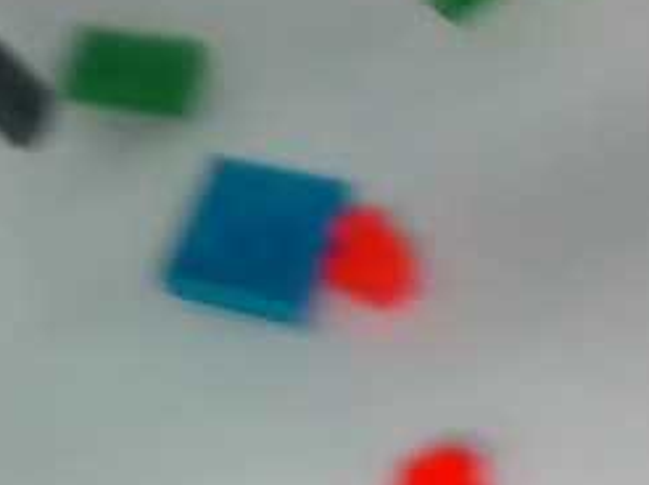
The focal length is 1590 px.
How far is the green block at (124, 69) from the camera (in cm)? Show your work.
Real span ≈ 3.2 cm
Edge pixels: (69, 62), (203, 80)
Span in pixels = √((203 − 69)² + (80 − 62)²) = 135 px
Depth = focal length × real span / span in pixels = 1590 × 3.2 / 135 = 37.7 cm
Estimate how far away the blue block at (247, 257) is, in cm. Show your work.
Real span ≈ 3.3 cm
Edge pixels: (230, 310), (279, 168)
Span in pixels = √((279 − 230)² + (310 − 168)²) = 150 px
Depth = focal length × real span / span in pixels = 1590 × 3.3 / 150 = 35.0 cm
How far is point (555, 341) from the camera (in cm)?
31.9
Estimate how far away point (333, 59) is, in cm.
36.5
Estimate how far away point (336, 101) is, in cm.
35.9
